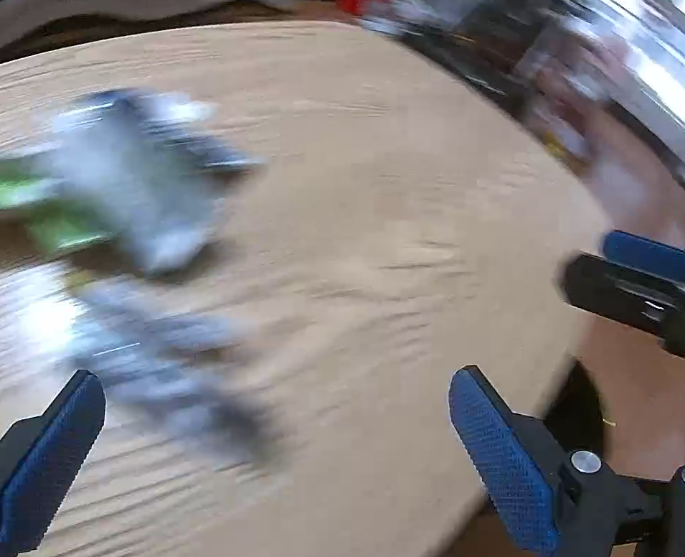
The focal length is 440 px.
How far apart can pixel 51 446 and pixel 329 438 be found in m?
0.159

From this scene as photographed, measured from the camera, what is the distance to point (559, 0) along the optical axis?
1145 mm

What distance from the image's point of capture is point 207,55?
415 mm

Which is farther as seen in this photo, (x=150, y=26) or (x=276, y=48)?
(x=150, y=26)

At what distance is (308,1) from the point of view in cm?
192.5

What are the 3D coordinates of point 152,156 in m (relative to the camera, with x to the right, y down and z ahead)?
(-0.109, -0.070, 0.231)

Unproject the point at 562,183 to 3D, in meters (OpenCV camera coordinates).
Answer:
(0.280, -0.112, 0.496)

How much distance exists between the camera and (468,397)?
0.357 ft

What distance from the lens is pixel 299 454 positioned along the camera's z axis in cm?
20.5

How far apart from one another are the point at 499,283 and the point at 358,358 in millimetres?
148

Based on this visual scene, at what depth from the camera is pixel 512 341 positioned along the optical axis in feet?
0.991

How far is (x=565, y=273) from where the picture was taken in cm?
14.3

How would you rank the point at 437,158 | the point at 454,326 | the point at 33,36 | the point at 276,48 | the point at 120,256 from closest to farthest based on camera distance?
the point at 120,256
the point at 454,326
the point at 437,158
the point at 276,48
the point at 33,36

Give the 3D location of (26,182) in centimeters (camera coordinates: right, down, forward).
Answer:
(-18.2, -5.4, 20.4)

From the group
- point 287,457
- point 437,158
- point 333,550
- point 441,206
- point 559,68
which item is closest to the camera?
point 333,550

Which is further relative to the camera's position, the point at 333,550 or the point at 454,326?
the point at 454,326

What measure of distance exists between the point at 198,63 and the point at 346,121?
167 mm

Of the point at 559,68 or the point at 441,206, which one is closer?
the point at 441,206

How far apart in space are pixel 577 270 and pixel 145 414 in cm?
19.4

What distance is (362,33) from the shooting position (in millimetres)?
596

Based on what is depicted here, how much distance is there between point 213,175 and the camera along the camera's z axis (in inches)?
11.92

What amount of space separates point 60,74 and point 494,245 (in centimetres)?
43.1

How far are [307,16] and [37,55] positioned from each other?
67.59 inches
